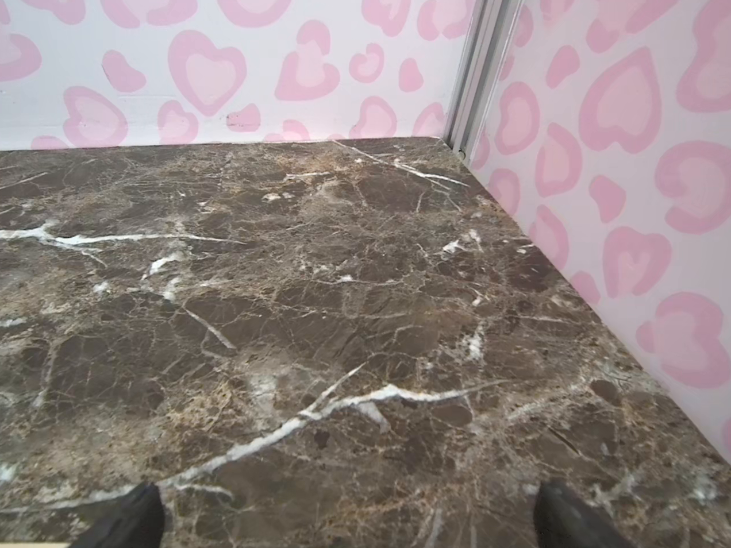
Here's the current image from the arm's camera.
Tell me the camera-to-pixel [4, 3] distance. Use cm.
Roughly 29.8 cm.
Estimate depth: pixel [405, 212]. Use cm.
The camera is 34.1 cm from pixel [405, 212].
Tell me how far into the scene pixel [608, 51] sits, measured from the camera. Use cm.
Estimated at 31.7 cm.
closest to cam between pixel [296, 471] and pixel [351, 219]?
Pixel [296, 471] is nearer.
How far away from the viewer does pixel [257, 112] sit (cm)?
It's about 41.4 cm away.
